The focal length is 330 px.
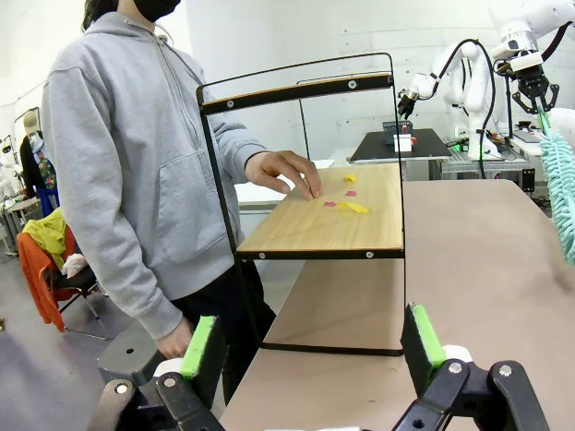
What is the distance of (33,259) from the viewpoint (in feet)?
5.425

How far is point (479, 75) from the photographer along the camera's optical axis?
1.582m

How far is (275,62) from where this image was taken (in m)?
3.009

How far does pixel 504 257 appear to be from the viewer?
55.1 centimetres

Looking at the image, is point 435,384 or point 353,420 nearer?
point 435,384

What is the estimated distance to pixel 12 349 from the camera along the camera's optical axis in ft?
5.435

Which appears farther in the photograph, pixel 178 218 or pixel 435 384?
pixel 178 218

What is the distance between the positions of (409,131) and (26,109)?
5238 mm

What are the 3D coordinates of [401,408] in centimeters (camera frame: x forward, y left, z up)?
(31.8, -12.8, -21.6)

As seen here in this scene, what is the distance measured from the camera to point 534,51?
0.519 meters

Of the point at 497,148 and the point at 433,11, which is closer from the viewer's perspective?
the point at 497,148

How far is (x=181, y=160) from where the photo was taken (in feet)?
1.858

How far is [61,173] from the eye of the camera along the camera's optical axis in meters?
0.427

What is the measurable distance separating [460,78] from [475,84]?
864 mm

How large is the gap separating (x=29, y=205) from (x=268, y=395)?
3706 mm

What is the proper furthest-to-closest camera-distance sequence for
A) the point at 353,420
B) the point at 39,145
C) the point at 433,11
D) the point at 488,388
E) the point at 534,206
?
1. the point at 433,11
2. the point at 39,145
3. the point at 534,206
4. the point at 353,420
5. the point at 488,388

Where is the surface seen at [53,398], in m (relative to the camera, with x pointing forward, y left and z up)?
(1.283, 1.257, -0.979)

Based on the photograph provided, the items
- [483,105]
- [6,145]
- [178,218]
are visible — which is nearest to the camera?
[178,218]

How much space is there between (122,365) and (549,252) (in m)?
1.366

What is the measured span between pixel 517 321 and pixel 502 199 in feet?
1.753

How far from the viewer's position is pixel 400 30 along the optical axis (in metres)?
2.790

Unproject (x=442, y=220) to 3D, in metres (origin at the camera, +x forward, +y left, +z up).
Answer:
(0.759, -0.379, -0.011)

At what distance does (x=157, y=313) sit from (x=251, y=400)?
0.237 meters
